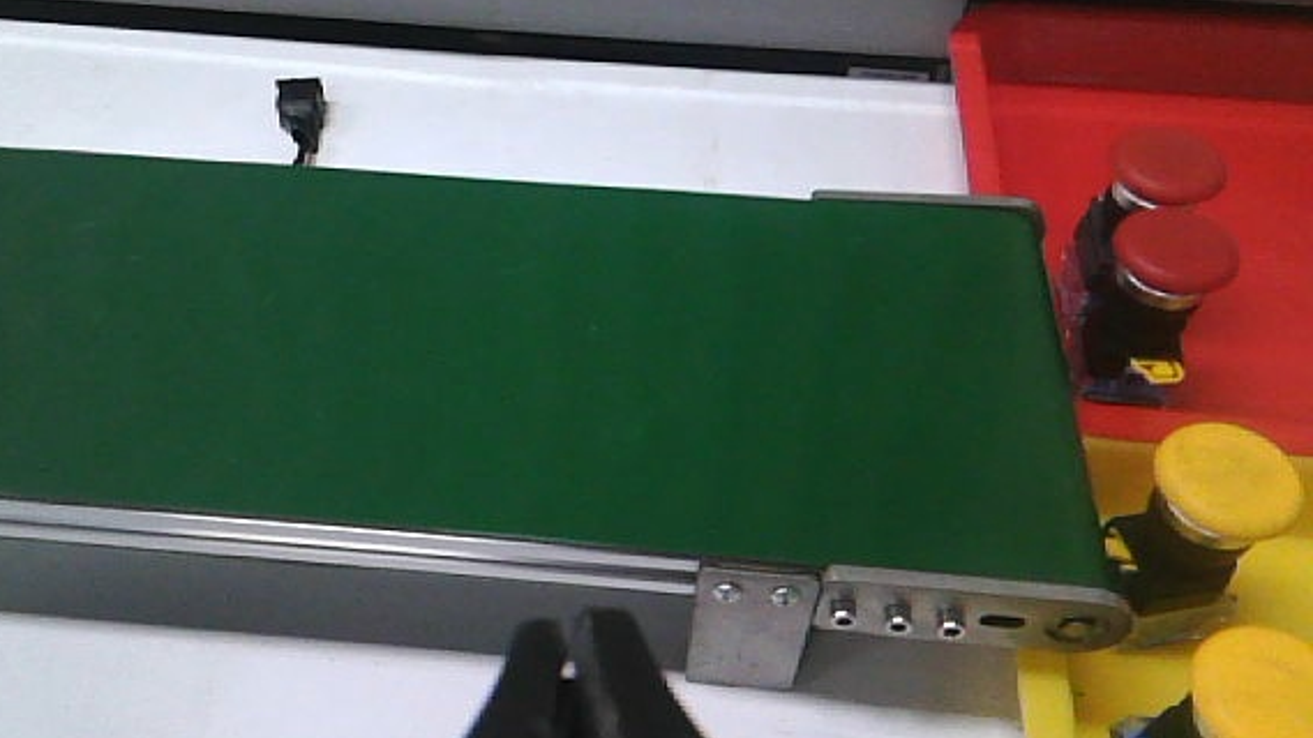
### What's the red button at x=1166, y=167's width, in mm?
For the red button at x=1166, y=167, the width is 36 mm.

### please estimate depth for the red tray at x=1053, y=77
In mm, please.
In camera coordinates, the red tray at x=1053, y=77 has a depth of 534 mm.

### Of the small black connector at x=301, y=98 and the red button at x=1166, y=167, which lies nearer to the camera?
Of the small black connector at x=301, y=98 and the red button at x=1166, y=167, the camera is closer to the red button.

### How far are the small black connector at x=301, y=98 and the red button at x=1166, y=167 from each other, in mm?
From the small black connector at x=301, y=98 to the red button at x=1166, y=167 it is 356 mm.

